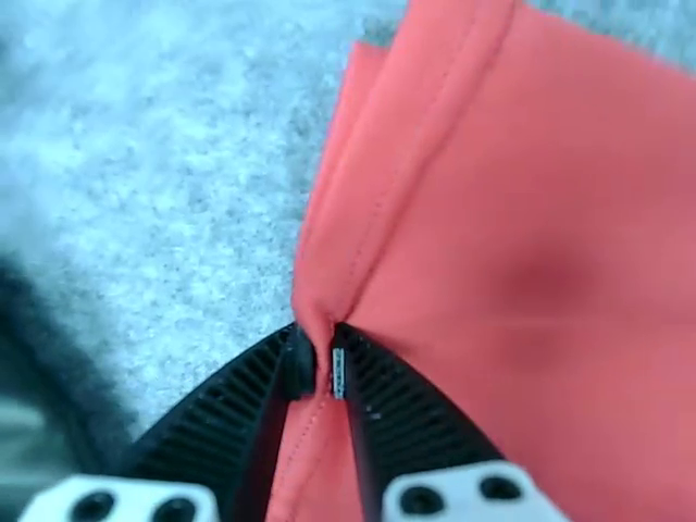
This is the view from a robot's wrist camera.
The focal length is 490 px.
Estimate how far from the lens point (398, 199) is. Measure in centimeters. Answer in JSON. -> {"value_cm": 10.8}
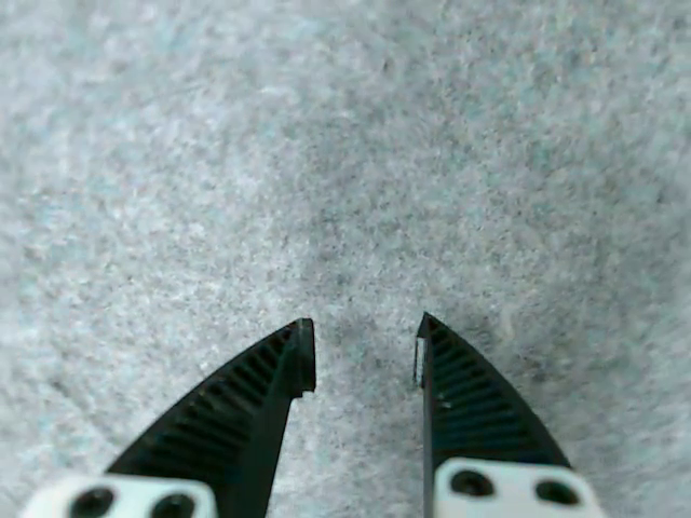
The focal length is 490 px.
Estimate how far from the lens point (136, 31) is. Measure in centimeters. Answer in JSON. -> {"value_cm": 12.1}
